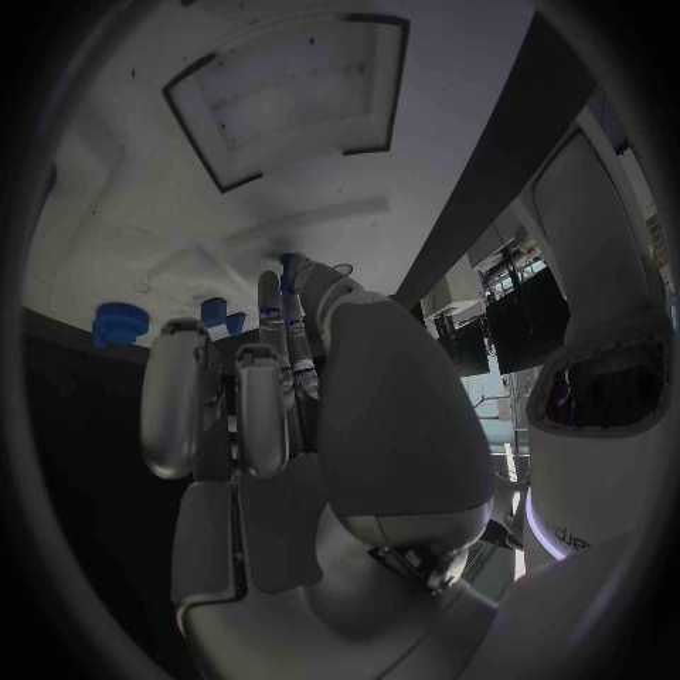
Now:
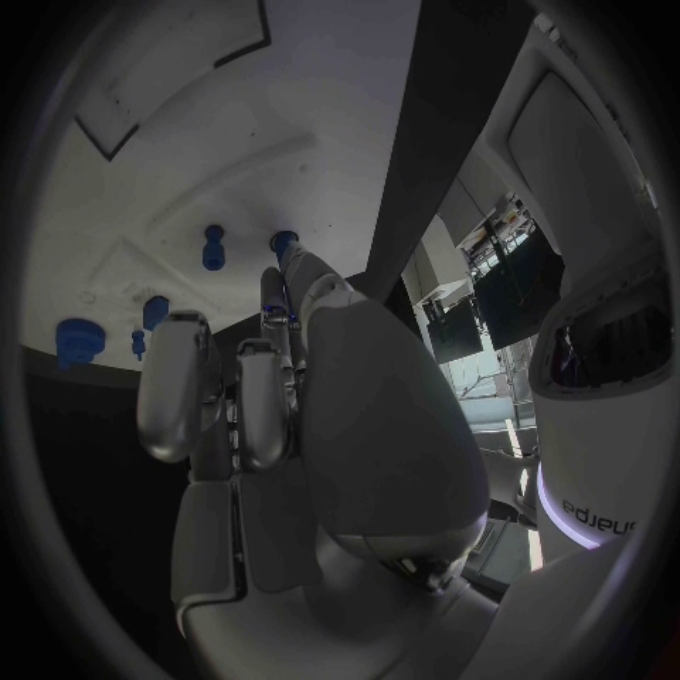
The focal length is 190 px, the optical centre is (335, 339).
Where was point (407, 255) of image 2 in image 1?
[429, 287]
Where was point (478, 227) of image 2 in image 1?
[496, 252]
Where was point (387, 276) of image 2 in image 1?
[410, 300]
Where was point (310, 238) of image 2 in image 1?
[361, 271]
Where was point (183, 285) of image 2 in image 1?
[242, 293]
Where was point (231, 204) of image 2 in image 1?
[308, 241]
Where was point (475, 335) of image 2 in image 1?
[483, 355]
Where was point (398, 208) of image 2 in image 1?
[433, 253]
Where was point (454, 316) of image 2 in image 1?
[464, 334]
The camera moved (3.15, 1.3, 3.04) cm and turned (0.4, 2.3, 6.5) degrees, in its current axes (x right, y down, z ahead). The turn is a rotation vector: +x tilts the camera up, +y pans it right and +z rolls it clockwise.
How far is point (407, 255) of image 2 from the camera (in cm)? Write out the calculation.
In image 1: (429, 287)
Lens distortion: too large to triangulate
Estimated depth ≈ 25.6 cm
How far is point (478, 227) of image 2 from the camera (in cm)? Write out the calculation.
In image 1: (496, 252)
Lens distortion: too large to triangulate
Estimated depth ≈ 74.7 cm
